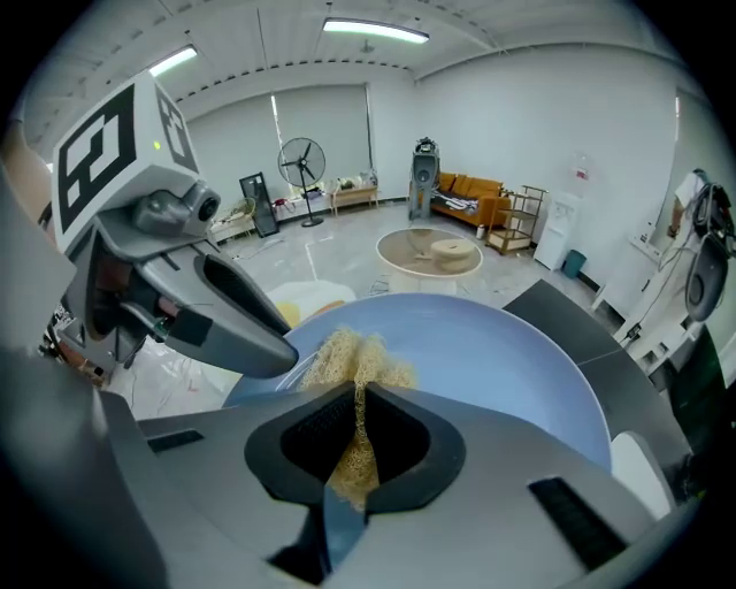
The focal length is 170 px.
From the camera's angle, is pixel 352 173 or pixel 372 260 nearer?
pixel 372 260

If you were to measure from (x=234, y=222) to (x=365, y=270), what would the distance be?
8.828 feet

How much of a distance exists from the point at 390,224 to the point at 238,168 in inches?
107.42

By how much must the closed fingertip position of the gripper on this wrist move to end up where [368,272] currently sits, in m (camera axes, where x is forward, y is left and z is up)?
(1.395, -0.025, 0.256)

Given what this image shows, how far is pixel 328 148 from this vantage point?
247.0cm

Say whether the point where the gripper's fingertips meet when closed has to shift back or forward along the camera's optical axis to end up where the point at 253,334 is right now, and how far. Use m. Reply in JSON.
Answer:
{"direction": "back", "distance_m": 0.021}

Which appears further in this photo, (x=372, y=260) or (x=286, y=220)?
(x=286, y=220)

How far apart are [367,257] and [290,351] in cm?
165.3

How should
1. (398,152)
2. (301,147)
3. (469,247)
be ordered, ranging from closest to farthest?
1. (469,247)
2. (301,147)
3. (398,152)

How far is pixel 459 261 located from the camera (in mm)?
682

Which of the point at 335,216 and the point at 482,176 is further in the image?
the point at 335,216

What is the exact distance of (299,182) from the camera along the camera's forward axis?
2268 mm

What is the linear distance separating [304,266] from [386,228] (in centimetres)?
122.5

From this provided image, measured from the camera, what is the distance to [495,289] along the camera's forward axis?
1.212 metres

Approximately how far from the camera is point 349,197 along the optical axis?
2653 mm

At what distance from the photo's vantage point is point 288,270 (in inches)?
64.37

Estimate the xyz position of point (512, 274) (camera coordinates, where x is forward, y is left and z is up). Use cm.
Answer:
(133.7, -136.0, 19.6)

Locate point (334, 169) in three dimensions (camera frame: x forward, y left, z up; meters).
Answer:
(2.738, 0.589, 2.292)

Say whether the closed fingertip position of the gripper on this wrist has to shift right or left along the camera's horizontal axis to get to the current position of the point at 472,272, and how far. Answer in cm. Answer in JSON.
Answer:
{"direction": "right", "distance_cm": 47.4}

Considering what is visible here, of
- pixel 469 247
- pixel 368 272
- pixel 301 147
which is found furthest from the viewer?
pixel 301 147

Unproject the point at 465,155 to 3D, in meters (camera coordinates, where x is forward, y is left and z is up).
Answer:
(2.020, -1.508, 2.133)

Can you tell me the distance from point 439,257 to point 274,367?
73.6 centimetres

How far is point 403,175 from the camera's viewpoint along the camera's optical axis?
9.816ft

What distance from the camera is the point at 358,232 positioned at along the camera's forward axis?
218.9 cm

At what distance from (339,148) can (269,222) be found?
1.793 meters

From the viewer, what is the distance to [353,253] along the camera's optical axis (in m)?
1.776

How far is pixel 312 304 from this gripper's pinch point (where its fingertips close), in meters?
0.900
